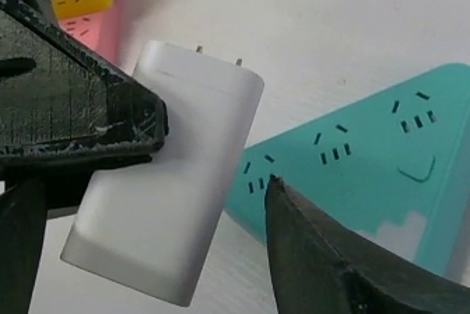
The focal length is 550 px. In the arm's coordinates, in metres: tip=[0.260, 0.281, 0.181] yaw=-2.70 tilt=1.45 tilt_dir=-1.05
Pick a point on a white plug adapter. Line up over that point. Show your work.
White plug adapter: pixel (147, 220)
Going straight down, the gripper lands at: (152, 194)
Error right in the picture ≈ 0.012 m
Error up in the picture ≈ -0.017 m
Picture right, in the arm's axes = (cos(yaw), sin(yaw)) = (cos(-2.70), sin(-2.70)) = (-0.904, -0.427)
Picture up, in the arm's axes = (-sin(yaw), cos(yaw)) = (0.427, -0.904)
Move = error right * picture right + error up * picture up = 0.012 * (-0.904, -0.427) + (-0.017) * (0.427, -0.904) = (-0.018, 0.010) m
Target = tip + move = (0.260, 0.281) + (-0.018, 0.010) = (0.242, 0.291) m
Length of the move = sqrt((-0.018)^2 + 0.010^2) = 0.021 m
Lined up to begin with (within 0.02 m)? 0.021 >= 0.02, so no
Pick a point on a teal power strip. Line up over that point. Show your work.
Teal power strip: pixel (389, 163)
Going straight down, the gripper lands at: (152, 194)
Error right in the picture ≈ 0.039 m
Error up in the picture ≈ 0.059 m
Picture right, in the arm's axes = (cos(yaw), sin(yaw)) = (cos(-2.70), sin(-2.70)) = (-0.904, -0.427)
Picture up, in the arm's axes = (-sin(yaw), cos(yaw)) = (0.427, -0.904)
Move = error right * picture right + error up * picture up = 0.039 * (-0.904, -0.427) + 0.059 * (0.427, -0.904) = (-0.010, -0.070) m
Target = tip + move = (0.260, 0.281) + (-0.010, -0.070) = (0.250, 0.211) m
Length of the move = sqrt((-0.010)^2 + (-0.070)^2) = 0.071 m
Lined up to begin with (within 0.02 m)? 0.071 >= 0.02, so no
